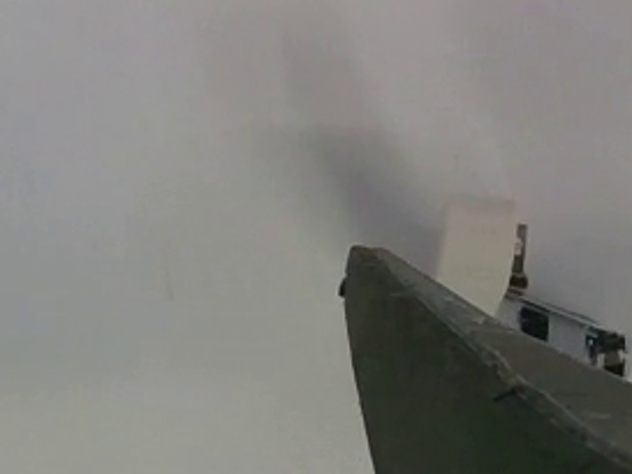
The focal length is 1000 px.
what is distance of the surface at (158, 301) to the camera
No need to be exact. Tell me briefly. 265mm.
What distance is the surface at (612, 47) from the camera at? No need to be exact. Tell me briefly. 361mm.
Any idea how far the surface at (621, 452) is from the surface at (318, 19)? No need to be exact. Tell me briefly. About 245mm, straight-line.
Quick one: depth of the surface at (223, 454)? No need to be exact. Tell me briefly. Depth: 262mm.
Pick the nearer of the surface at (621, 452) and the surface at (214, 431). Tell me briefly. Looks like the surface at (621, 452).
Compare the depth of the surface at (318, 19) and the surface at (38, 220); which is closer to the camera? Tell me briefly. It's the surface at (38, 220).
